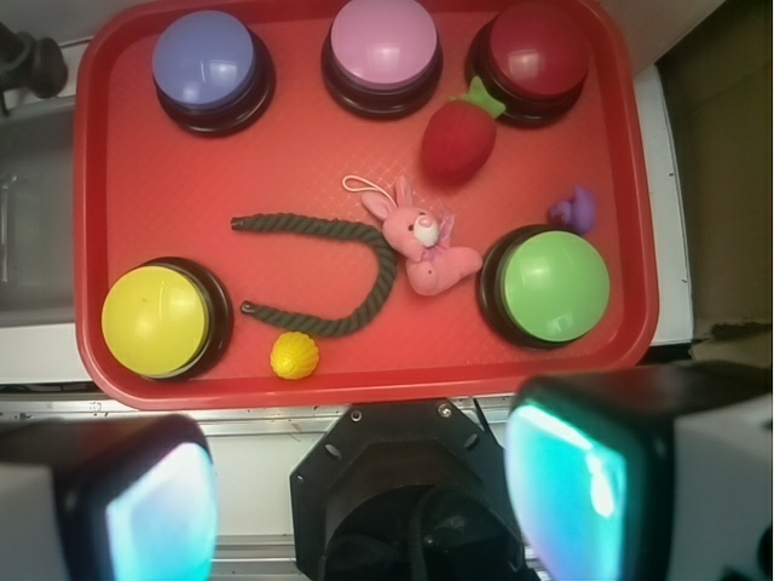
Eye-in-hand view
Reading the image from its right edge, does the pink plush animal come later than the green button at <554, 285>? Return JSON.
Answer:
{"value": "yes"}
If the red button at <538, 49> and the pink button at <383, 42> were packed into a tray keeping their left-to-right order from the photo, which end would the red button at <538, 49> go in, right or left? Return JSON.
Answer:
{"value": "right"}
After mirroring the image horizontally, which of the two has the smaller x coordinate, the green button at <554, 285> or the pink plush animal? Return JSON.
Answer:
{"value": "the green button"}
